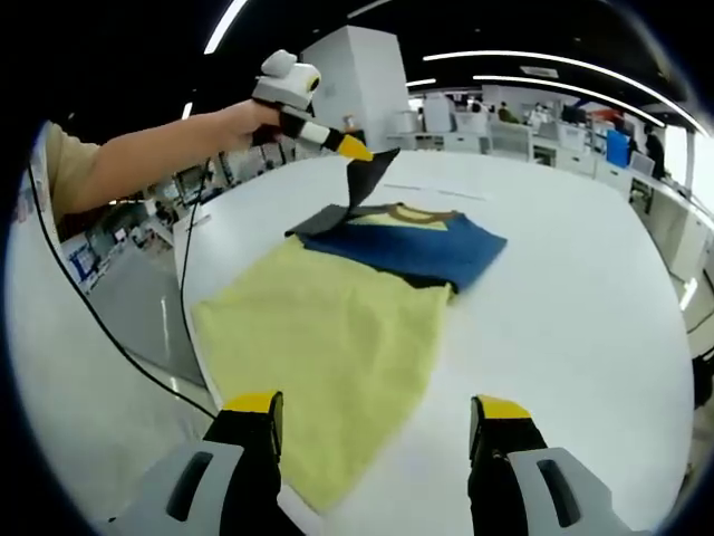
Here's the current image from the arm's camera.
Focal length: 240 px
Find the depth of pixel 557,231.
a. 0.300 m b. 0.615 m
a
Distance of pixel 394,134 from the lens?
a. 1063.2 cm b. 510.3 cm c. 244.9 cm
c
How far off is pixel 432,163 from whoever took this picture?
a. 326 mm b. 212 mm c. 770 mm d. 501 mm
c
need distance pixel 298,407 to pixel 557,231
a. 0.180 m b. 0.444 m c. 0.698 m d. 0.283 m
b
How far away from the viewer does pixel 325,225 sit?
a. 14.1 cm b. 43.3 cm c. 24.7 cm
b
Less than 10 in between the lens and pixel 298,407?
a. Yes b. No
a
